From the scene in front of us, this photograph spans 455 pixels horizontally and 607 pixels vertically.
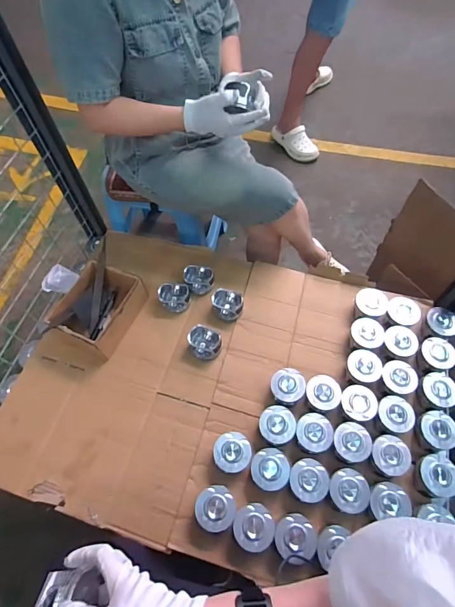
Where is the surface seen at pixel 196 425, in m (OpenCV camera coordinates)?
(-0.068, 0.263, 0.786)

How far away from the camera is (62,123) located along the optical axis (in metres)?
1.629

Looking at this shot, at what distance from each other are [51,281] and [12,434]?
34.2 centimetres

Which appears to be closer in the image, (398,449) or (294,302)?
(398,449)

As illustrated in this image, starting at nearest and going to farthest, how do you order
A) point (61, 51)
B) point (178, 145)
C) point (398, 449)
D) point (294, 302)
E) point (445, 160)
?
point (61, 51) < point (398, 449) < point (178, 145) < point (294, 302) < point (445, 160)

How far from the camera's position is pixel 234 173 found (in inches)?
32.62

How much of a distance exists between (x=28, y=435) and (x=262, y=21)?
232.5cm

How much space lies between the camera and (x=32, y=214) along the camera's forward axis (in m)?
1.602

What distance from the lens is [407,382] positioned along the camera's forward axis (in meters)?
0.779

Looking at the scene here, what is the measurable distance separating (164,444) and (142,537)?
16.9 cm

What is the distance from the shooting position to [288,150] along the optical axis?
1.693 meters

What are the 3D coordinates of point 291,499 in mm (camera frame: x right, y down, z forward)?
(124, 381, 711)

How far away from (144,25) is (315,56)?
1030mm

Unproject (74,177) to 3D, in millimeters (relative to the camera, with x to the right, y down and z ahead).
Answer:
(-375, -308, 891)

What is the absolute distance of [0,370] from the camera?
859mm

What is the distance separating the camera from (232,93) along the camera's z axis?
688 millimetres

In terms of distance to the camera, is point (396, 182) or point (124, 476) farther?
point (396, 182)

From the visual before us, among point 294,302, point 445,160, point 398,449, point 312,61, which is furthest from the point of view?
point 445,160

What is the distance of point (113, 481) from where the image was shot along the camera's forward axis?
74.5 cm

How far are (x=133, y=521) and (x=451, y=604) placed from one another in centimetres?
65.6

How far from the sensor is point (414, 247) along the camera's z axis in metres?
1.019

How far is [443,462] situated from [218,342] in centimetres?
51.1
